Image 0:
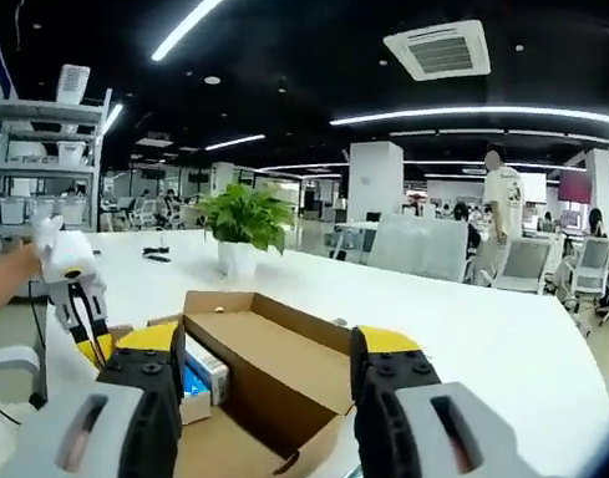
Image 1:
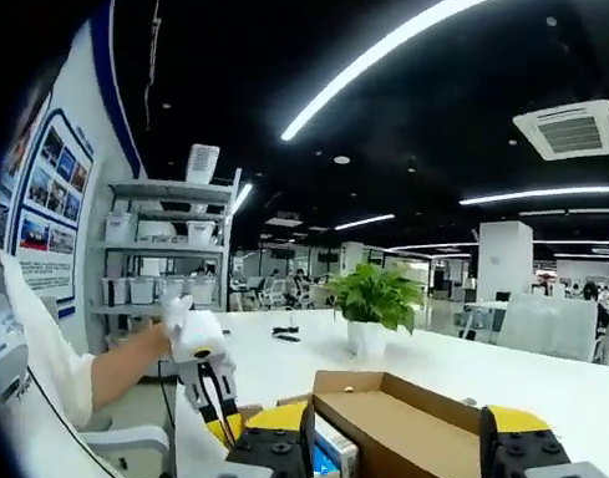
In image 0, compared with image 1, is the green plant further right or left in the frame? left
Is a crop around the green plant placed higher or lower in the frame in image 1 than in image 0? lower
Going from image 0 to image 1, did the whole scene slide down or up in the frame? down
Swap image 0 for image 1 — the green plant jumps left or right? right
